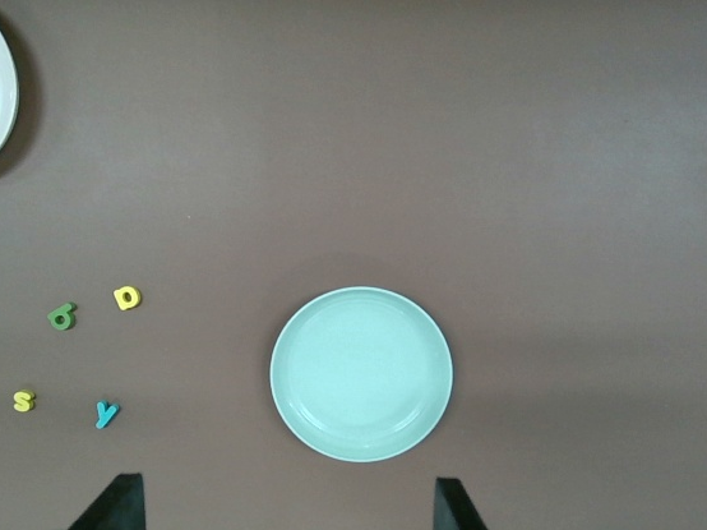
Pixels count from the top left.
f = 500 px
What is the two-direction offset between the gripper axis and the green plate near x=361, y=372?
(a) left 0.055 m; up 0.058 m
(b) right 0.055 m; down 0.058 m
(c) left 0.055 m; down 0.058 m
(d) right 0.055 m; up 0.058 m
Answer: b
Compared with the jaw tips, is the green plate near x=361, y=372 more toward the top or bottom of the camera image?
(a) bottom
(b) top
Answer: b
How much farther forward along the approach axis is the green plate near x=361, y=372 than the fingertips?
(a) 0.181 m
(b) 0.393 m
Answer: b
